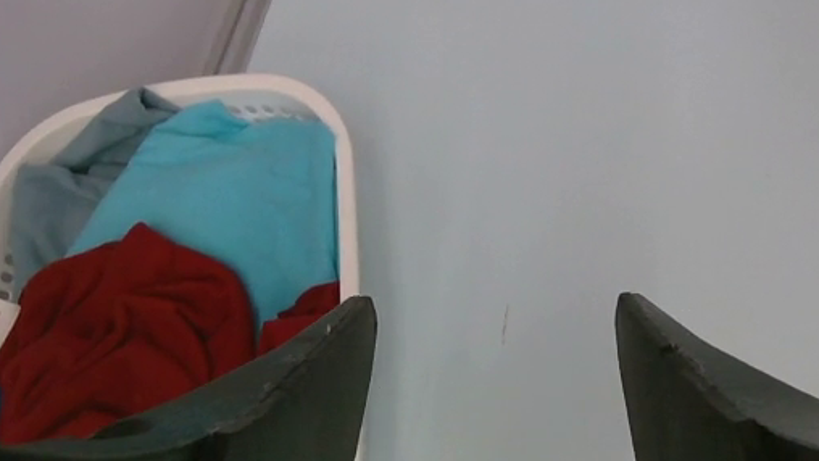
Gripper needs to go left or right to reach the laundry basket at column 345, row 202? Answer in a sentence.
Relative to the end effector, the laundry basket at column 345, row 202 falls on the left.

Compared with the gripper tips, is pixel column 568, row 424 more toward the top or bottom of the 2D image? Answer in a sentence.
Pixel column 568, row 424 is closer to the bottom edge than the gripper tips.

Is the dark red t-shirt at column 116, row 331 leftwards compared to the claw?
yes

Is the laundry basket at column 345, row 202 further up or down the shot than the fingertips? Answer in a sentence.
The laundry basket at column 345, row 202 is further up in the shot.

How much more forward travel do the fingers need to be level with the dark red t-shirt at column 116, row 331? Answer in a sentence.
The forward distance from the fingertips along the approach axis to the dark red t-shirt at column 116, row 331 is 8.9 centimetres.

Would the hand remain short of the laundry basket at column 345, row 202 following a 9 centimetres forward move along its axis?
yes

